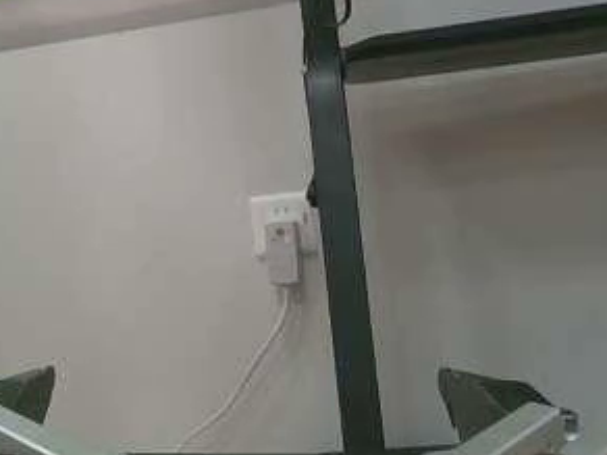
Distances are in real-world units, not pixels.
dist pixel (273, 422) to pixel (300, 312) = 16.3 centimetres
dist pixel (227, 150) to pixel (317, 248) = 18.2 centimetres
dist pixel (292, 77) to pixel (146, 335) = 42.0 centimetres
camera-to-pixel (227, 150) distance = 112.6 centimetres
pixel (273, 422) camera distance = 115.8 centimetres
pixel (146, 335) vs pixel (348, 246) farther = pixel (146, 335)
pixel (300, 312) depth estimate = 113.9 centimetres
